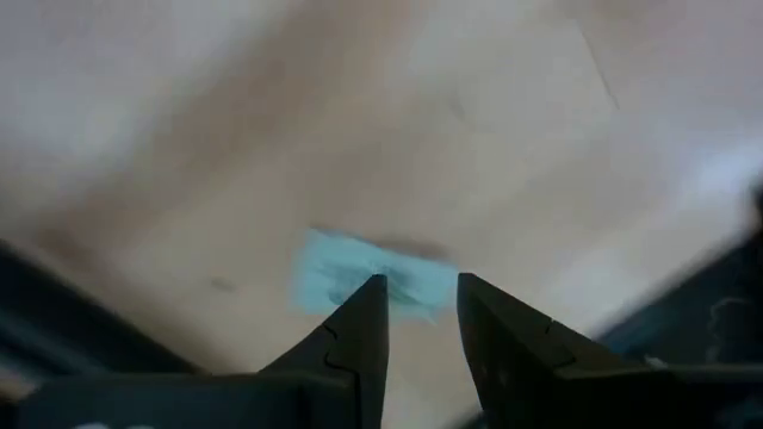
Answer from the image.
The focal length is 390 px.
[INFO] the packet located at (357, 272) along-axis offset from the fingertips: 41 millimeters
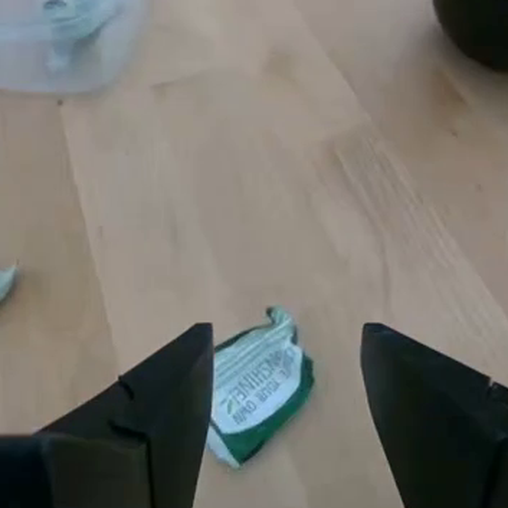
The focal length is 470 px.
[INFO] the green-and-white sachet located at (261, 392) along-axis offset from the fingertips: 36 millimeters
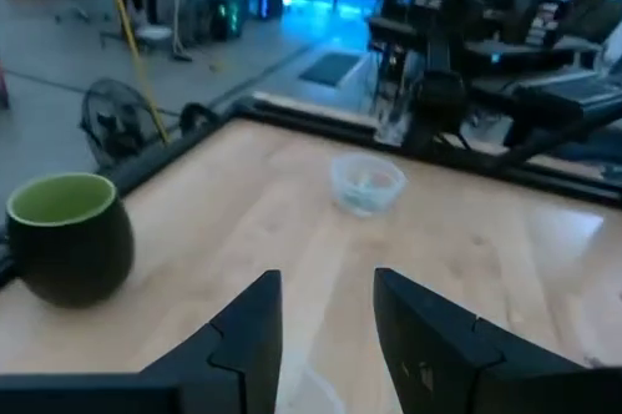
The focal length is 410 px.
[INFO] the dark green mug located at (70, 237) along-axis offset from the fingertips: 204 millimeters
